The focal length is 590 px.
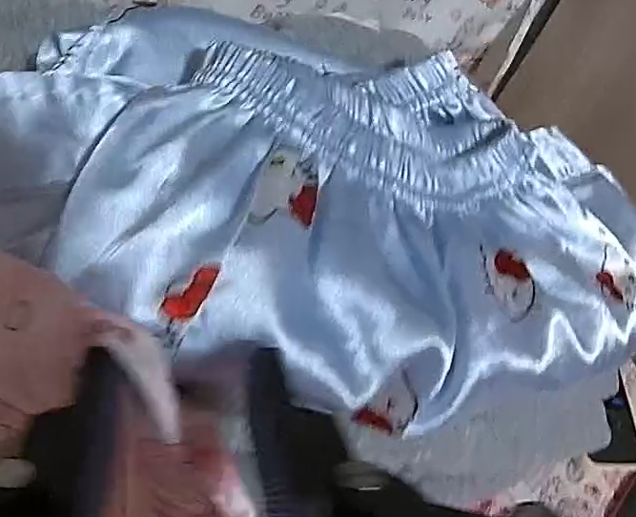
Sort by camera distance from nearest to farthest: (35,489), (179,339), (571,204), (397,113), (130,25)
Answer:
1. (35,489)
2. (179,339)
3. (130,25)
4. (397,113)
5. (571,204)

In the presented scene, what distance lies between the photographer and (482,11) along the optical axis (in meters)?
0.413

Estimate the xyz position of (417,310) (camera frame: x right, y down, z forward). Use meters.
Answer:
(0.026, 0.013, 0.149)

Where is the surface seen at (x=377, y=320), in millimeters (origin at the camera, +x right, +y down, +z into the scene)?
(15, 15, 143)

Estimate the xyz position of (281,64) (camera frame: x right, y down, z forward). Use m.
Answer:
(-0.010, -0.058, 0.169)

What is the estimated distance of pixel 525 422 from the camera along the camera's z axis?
0.223 meters

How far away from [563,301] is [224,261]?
0.401ft

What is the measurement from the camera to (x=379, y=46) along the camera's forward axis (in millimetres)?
252

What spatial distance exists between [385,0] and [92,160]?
0.268 meters

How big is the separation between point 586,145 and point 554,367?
36.3 cm

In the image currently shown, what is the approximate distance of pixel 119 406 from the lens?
103 millimetres

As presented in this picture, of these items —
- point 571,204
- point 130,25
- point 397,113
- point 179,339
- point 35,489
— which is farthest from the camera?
point 571,204

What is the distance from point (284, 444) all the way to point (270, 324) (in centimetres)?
4.2

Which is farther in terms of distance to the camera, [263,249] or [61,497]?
[263,249]

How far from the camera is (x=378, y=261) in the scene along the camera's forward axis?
153 mm

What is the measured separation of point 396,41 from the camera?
270 mm

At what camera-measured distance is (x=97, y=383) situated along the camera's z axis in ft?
0.325

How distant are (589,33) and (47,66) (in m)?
0.462

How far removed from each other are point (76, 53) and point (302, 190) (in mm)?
79

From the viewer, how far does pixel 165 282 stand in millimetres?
129

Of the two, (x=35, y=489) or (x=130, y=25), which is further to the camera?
(x=130, y=25)

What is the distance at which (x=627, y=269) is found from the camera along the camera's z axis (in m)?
0.221

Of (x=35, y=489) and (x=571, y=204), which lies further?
(x=571, y=204)
